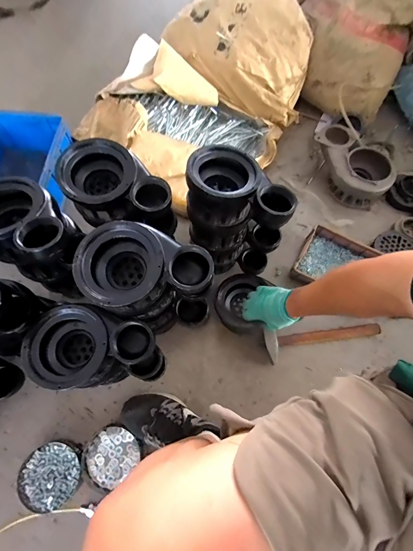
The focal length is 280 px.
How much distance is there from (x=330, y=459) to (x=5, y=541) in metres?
0.734

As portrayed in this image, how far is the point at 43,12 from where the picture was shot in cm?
130.2

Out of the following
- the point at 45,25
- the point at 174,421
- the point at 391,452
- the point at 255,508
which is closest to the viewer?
the point at 255,508

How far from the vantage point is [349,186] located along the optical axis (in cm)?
85.1

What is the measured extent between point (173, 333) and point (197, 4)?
1.093 meters

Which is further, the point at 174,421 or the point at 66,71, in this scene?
the point at 66,71

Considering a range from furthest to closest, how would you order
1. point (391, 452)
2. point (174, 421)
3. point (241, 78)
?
point (241, 78) → point (174, 421) → point (391, 452)

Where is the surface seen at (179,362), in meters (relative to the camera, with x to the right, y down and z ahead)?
(-0.074, 0.236, 0.749)

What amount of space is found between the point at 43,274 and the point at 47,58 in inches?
55.32

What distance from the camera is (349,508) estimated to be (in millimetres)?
261

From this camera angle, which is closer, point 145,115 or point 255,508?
point 255,508

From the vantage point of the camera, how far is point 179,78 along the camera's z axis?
889 mm

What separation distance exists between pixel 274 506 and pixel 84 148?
0.599 meters

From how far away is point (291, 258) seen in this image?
2.859 ft

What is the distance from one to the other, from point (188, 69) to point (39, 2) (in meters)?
1.007

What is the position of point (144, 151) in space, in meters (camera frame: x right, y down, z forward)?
(-0.193, -0.384, 0.859)

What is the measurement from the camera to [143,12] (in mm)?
1406

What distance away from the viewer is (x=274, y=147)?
945mm

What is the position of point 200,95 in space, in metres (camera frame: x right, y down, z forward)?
(-0.020, -0.606, 0.934)

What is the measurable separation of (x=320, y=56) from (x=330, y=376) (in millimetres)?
1003

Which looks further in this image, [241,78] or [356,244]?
[241,78]

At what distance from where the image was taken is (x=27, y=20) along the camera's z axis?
4.213ft

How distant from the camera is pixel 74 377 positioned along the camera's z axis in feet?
1.588
